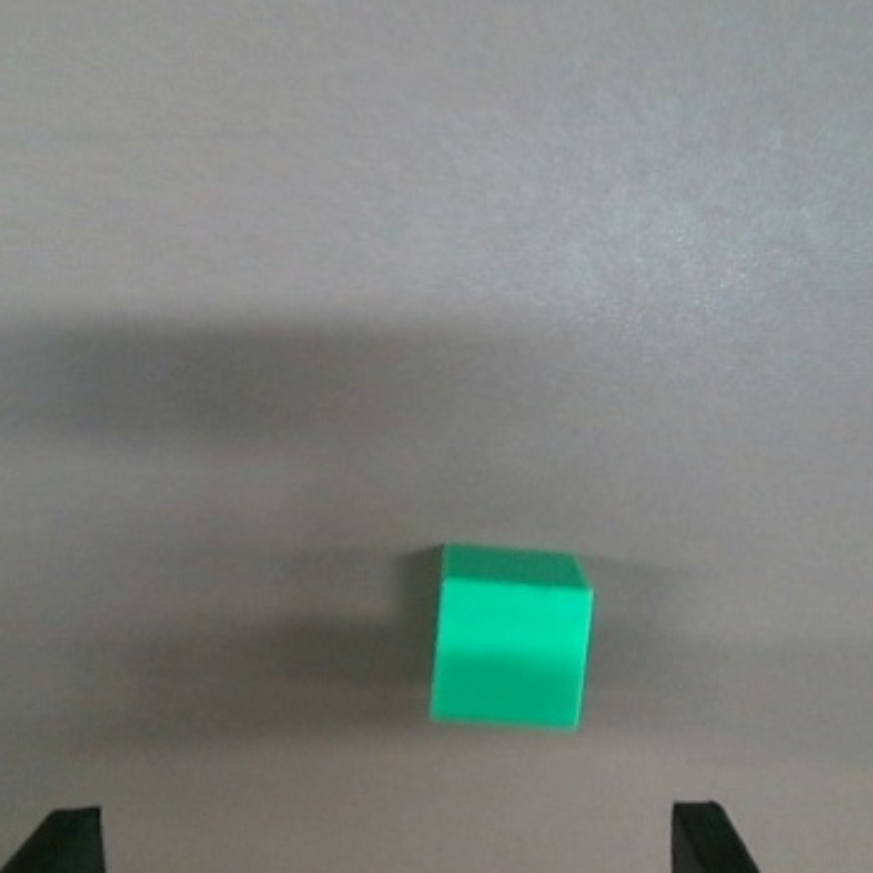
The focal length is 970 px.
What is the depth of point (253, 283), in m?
0.241
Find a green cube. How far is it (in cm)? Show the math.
Position in the image: (515, 604)
Edges: (506, 722), (520, 551)
Size in pixels = √((520 - 506)² + (722 - 551)²) = 172 px
True size ≈ 4.2 cm
Distance from the camera = focal length × true size / size in pixels = 970 × 4.2 / 172 = 23.7 cm
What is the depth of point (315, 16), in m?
0.229
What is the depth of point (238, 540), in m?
0.252
